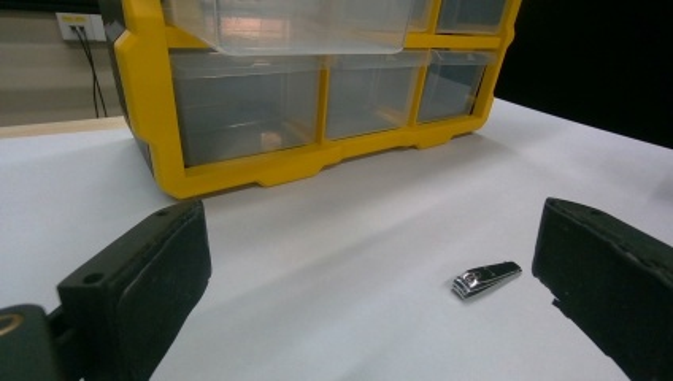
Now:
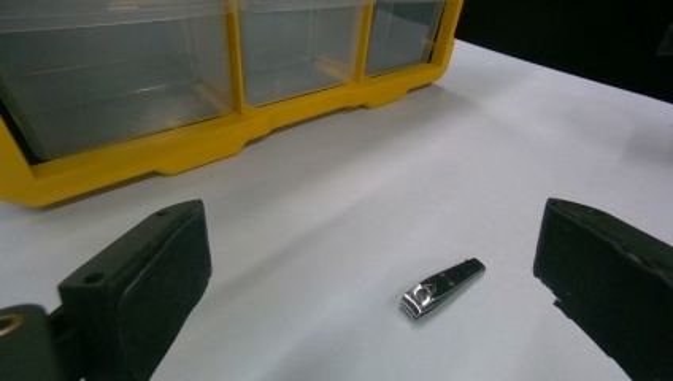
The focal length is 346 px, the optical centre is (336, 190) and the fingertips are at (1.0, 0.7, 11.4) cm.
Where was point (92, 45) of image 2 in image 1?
[215, 90]
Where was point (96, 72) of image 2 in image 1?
[215, 109]
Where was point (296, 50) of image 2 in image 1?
[359, 100]
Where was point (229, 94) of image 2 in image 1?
[313, 129]
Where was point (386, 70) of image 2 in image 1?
[434, 118]
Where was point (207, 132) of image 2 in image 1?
[295, 156]
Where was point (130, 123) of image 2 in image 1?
[241, 145]
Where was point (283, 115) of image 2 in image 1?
[351, 148]
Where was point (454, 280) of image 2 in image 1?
[496, 273]
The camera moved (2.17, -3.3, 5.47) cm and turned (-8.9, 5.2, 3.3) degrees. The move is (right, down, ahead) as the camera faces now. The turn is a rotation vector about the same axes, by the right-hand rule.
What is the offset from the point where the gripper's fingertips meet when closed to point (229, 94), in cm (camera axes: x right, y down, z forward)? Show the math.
Same point in image 1: (313, 129)
Lens distortion: small
Corrected for the turn = (313, 129) rotated by (8.9, -5.2, -3.3) degrees = (274, 73)
Parallax in x = 274 - 229 = 45 px
Pixels from centre = 274 - 336 = -62 px
Depth = (focal length * move right - pixels from centre * move ahead) / parallax = (346 * 2.17 - (-62) * 5.47) / 45 = (750.82 - (-339.14)) / 45 = 1089.96 / 45 = 24.2 cm
Right of the camera = (x - centre x) * depth / focal length = (229 - 336) * 24.2 / 346 = -7.5 cm
Down from the camera = (y - centre y) * depth / focal length = (94 - 190) * 24.2 / 346 = -6.7 cm
From the fingertips = (right, down, depth) - fingertips = (-7.5, -6.7, 24.2) - (1.0, 0.7, 11.4) = (-8.5, -7.4, 12.8) cm
Is that point where the fingertips would close? no
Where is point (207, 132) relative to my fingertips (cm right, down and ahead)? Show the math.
Same point in image 1: (295, 156)
Lens distortion: small
Corrected for the turn = (295, 156) rotated by (8.9, -5.2, -3.3) degrees = (257, 103)
Parallax in x = 257 - 207 = 50 px
Pixels from centre = 257 - 336 = -79 px
Depth = (focal length * move right - pixels from centre * move ahead) / parallax = (346 * 2.17 - (-79) * 5.47) / 50 = (750.82 - (-432.13)) / 50 = 1182.95 / 50 = 23.7 cm
Right of the camera = (x - centre x) * depth / focal length = (207 - 336) * 23.7 / 346 = -8.8 cm
Down from the camera = (y - centre y) * depth / focal length = (132 - 190) * 23.7 / 346 = -4.0 cm
From the fingertips = (right, down, depth) - fingertips = (-8.8, -4.0, 23.7) - (1.0, 0.7, 11.4) = (-9.8, -4.7, 12.3) cm
Is that point where the fingertips would close? no
